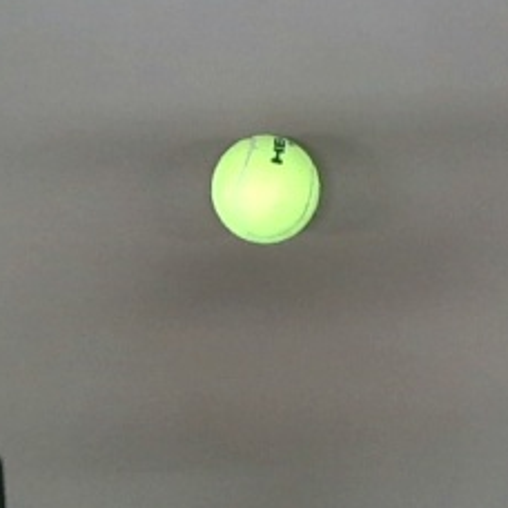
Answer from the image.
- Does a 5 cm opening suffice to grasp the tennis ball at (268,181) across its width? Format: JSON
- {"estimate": false}
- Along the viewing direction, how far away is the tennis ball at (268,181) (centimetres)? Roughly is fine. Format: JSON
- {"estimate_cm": 49}
